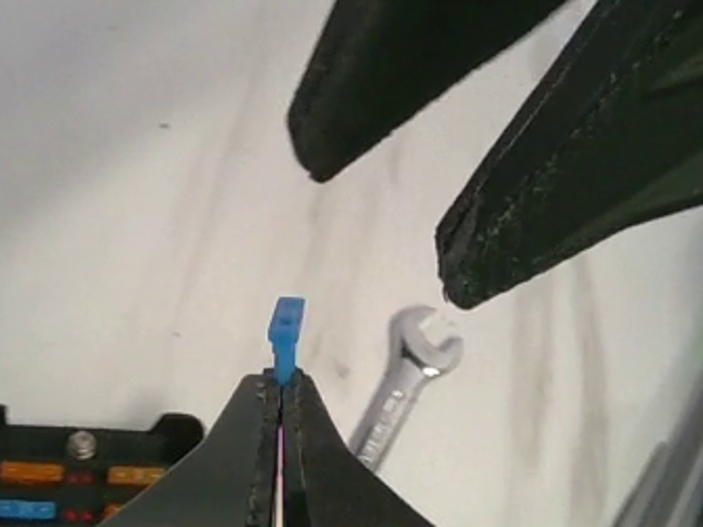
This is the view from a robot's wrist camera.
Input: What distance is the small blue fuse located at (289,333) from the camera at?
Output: 14.7 cm.
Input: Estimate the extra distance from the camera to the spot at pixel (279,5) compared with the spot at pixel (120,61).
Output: 6.5 cm.
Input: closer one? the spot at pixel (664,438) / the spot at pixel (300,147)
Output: The spot at pixel (300,147).
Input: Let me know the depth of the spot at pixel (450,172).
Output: 44.9 cm.
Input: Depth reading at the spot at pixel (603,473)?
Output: 39.2 cm.
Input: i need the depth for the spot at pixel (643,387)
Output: 42.9 cm.
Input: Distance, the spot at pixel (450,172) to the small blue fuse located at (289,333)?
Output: 31.5 cm.
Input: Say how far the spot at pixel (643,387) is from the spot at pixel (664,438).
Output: 2.7 cm.
